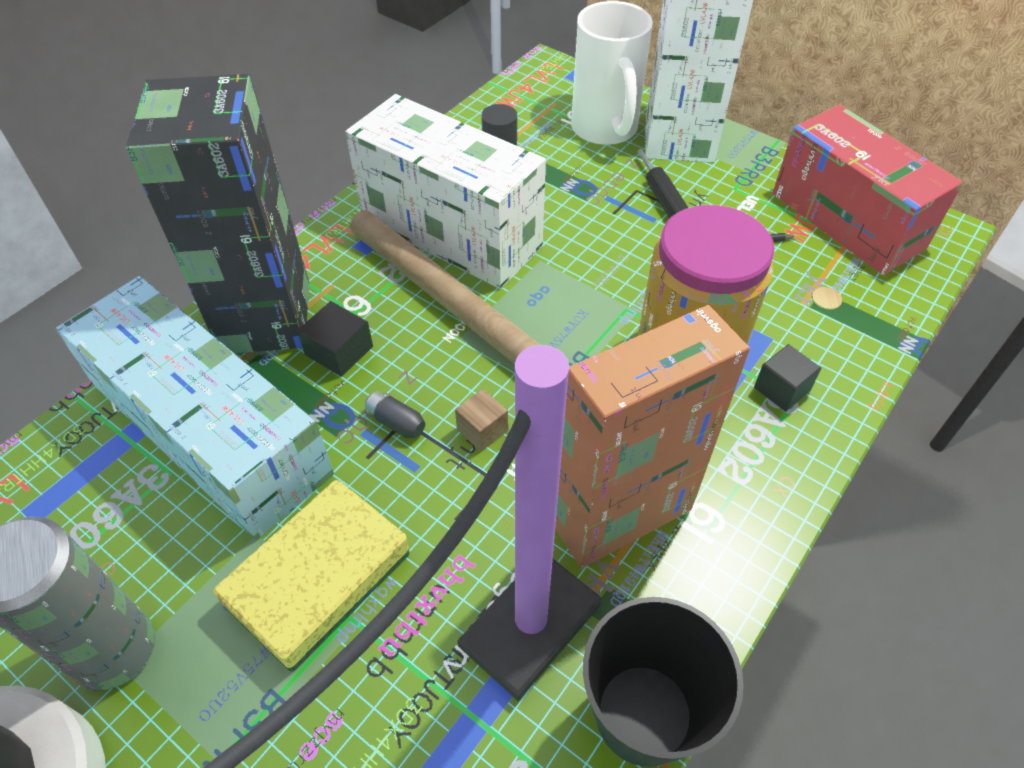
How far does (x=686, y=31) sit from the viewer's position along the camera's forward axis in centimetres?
71.1

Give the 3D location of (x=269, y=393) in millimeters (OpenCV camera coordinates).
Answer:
(-166, 7, 557)

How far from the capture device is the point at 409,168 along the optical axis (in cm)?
67.1

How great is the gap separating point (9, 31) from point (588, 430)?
294.9 cm

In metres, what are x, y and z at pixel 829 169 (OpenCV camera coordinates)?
(0.279, -0.189, 0.715)

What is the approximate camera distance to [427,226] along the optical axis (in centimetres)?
71.2

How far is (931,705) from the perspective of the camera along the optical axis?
133.3 cm

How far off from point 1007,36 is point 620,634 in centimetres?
67.9

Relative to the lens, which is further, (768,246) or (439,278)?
(439,278)

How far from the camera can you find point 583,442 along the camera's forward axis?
0.450 m

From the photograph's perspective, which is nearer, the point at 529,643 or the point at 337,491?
the point at 529,643

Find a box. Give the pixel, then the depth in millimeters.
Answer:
[200,404], 551 millimeters

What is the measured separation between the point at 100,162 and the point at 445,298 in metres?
1.920

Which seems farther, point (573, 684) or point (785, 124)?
point (785, 124)

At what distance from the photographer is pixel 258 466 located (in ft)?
1.711

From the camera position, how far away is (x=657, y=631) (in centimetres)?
47.8

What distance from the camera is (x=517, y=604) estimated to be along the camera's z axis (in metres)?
0.485

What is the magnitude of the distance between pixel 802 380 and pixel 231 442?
0.411m
